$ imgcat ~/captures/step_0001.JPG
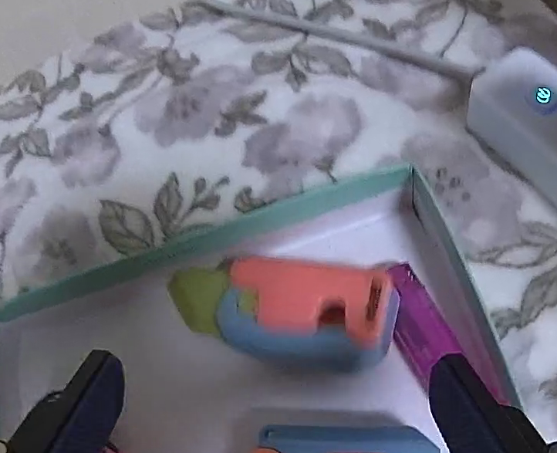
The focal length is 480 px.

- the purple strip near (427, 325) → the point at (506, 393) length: 43mm
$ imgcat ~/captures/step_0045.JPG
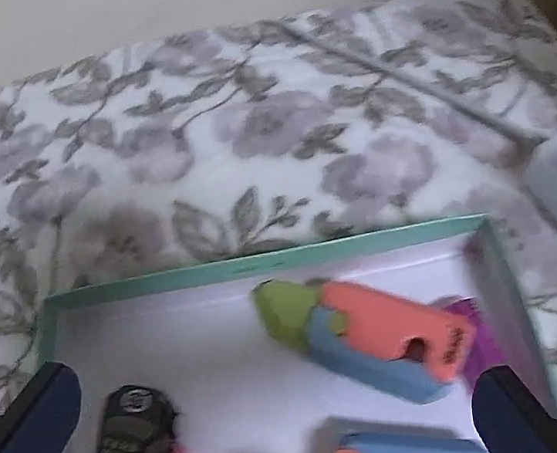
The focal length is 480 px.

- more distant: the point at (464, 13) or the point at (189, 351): the point at (464, 13)
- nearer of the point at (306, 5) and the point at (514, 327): the point at (514, 327)
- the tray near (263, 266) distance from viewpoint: 226mm
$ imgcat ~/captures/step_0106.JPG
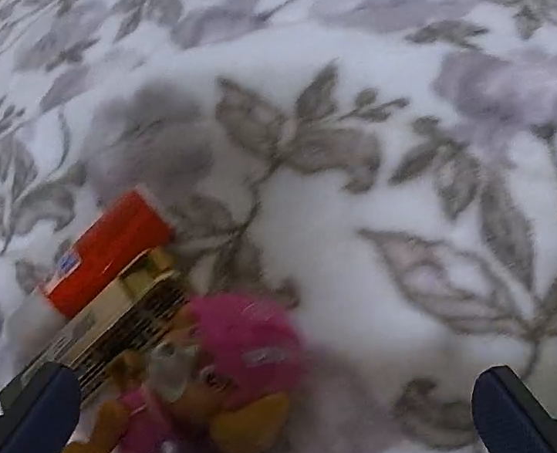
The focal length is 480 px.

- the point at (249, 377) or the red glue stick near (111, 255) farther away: the red glue stick near (111, 255)
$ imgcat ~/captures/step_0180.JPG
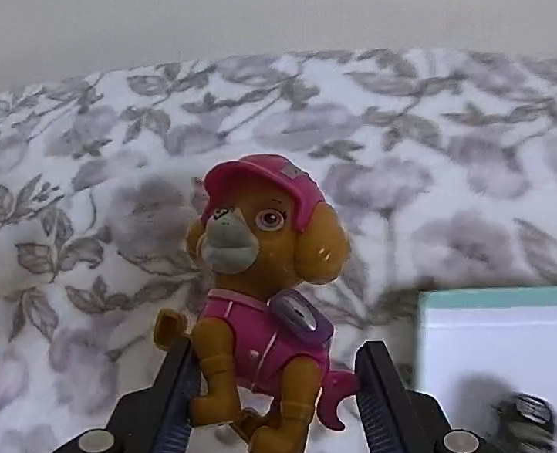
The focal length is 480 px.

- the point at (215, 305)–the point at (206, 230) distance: 19mm
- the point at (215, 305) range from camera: 117mm
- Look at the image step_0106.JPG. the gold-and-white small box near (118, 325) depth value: 138mm
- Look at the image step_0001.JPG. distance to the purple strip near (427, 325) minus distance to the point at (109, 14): -181mm
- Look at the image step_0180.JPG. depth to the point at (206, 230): 120mm
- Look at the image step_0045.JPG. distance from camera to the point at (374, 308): 204mm
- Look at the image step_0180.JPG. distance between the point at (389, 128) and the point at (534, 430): 227mm
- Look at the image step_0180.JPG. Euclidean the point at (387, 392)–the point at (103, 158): 337mm
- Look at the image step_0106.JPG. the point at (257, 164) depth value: 174mm
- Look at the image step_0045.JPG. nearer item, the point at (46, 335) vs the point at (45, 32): the point at (46, 335)
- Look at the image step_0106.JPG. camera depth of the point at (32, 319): 151mm
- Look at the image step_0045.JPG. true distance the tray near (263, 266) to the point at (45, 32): 318mm
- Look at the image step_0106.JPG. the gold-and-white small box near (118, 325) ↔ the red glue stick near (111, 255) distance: 26mm
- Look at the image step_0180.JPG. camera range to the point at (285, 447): 105mm
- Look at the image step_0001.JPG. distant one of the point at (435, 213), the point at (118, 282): the point at (118, 282)
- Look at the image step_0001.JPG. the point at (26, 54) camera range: 367mm
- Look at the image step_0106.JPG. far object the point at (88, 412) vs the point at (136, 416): the point at (88, 412)
